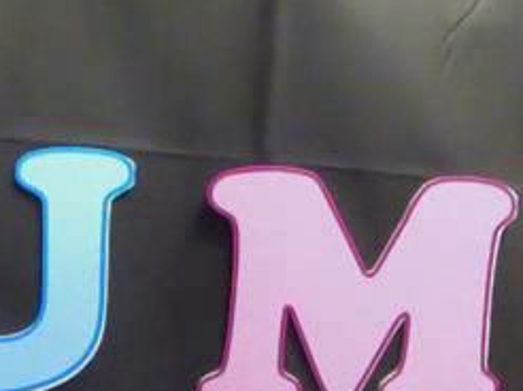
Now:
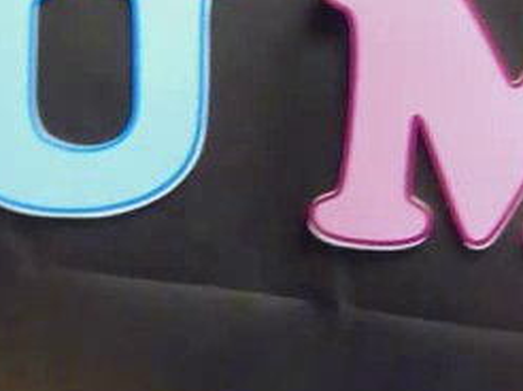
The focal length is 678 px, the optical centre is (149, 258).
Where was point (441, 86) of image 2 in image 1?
[308, 279]
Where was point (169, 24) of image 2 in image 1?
[74, 227]
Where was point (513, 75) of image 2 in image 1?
[367, 266]
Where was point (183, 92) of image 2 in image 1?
[86, 289]
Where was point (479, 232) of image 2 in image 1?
out of view
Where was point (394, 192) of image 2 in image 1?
[269, 368]
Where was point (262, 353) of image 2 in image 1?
out of view
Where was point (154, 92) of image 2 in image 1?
[60, 288]
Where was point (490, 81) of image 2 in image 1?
[348, 273]
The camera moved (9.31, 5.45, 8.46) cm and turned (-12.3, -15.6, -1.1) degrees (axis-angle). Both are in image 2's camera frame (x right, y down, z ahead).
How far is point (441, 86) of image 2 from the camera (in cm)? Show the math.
Same point in image 1: (308, 279)
Lens distortion: too large to triangulate
Depth ≈ 53.2 cm
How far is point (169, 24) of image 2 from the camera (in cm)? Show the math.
Same point in image 1: (74, 227)
Lens distortion: too large to triangulate
Depth ≈ 58.5 cm
